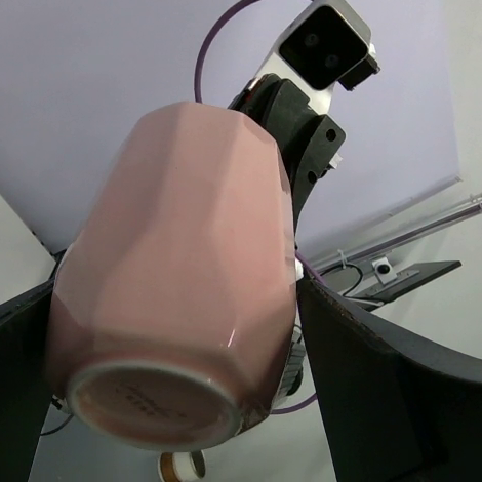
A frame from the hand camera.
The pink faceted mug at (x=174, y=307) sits 5.5 centimetres from the gripper's fingertips.
